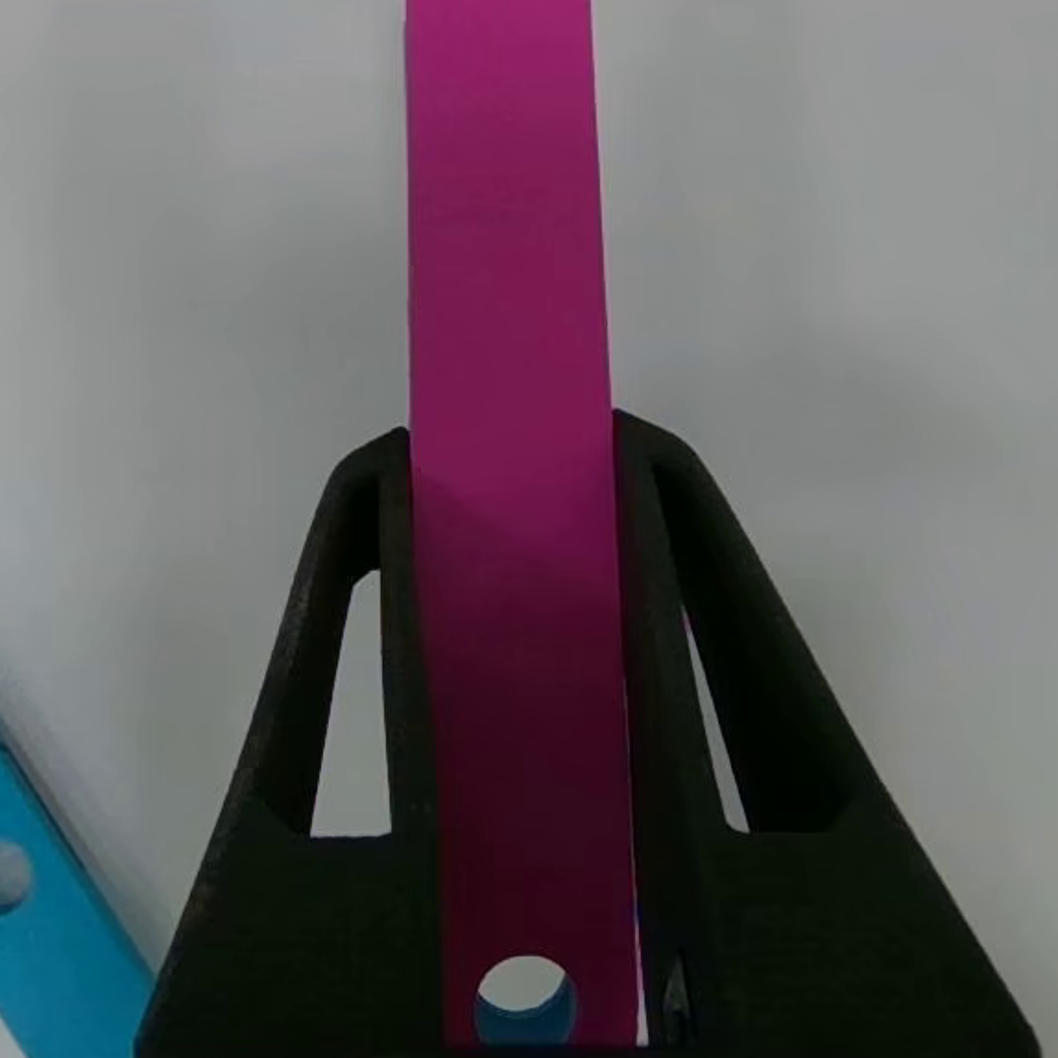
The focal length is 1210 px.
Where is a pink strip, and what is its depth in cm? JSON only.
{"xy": [517, 523], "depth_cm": 12.4}
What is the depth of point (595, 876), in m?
0.120
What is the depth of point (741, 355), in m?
0.189
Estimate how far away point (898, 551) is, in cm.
18.4
